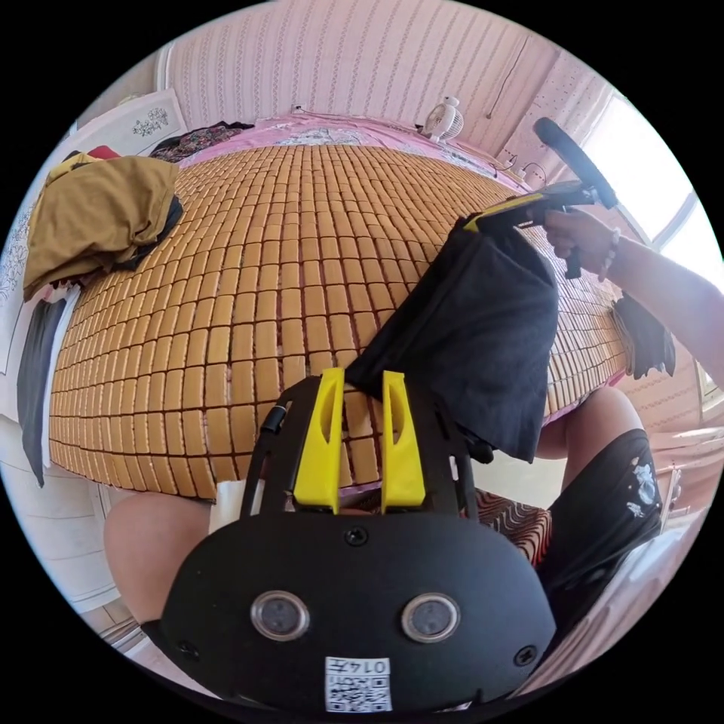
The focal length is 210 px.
Depth to the point at <299, 368>, please. Reply in plain English.
Answer: In camera coordinates, the point at <299, 368> has a depth of 0.164 m.
What's the range from the camera to the point at <185, 447>? Reply in plain English.
Answer: In this image, the depth of the point at <185, 447> is roughly 0.124 m.
What is the true 3D distance from the point at <253, 501> to the point at <243, 326>? Reply in plain English.
Answer: The actual distance between the point at <253, 501> and the point at <243, 326> is close to 0.152 m.
how far is the point at <391, 283> from the point at <185, 447> in real life
Reply in plain English.
Answer: The point at <391, 283> lies at a distance from the point at <185, 447> of about 0.244 m.
